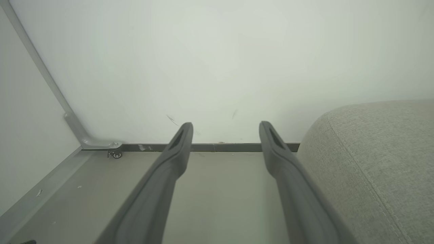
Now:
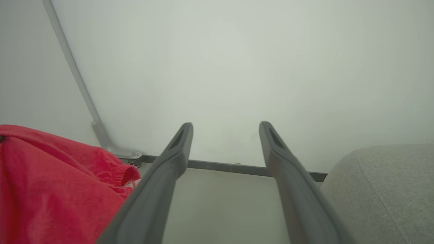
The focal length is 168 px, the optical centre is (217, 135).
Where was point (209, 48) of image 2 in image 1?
[178, 22]
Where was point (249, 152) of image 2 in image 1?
[231, 130]
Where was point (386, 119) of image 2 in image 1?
[358, 84]
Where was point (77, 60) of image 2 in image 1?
[37, 47]
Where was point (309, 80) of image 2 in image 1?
[283, 50]
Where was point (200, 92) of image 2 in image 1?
[174, 71]
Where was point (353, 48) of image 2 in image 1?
[323, 13]
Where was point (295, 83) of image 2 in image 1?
[269, 54]
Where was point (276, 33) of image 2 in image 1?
out of view
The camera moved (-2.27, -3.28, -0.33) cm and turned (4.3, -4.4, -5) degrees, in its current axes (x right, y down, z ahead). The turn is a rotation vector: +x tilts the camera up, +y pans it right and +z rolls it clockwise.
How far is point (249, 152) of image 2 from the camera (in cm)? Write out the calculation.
In image 1: (231, 130)
Lens distortion: small
Corrected for the turn = (231, 130) rotated by (-4.3, 4.4, 5) degrees = (244, 144)
Parallax in y = 144 - 152 = -8 px, too small to triangulate
Depth ≈ 70.2 cm
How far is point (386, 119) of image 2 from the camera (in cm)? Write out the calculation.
In image 1: (358, 84)
Lens distortion: too large to triangulate
Depth ≈ 50.0 cm
